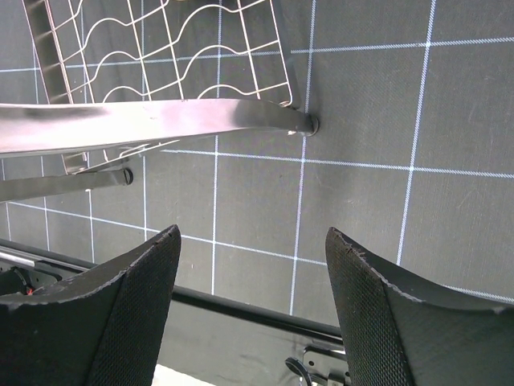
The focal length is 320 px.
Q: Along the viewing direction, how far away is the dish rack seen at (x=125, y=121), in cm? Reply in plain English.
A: About 14.6 cm from the camera.
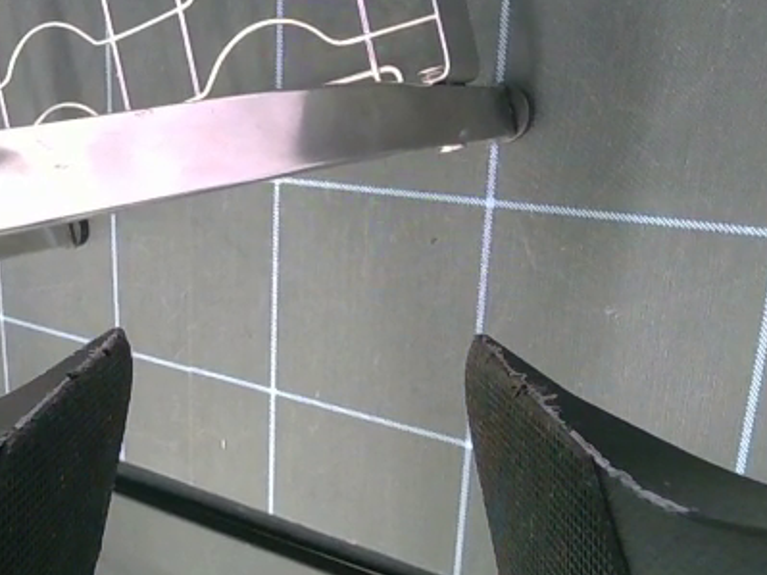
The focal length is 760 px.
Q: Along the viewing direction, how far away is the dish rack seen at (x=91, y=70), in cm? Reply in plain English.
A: About 40.9 cm from the camera.
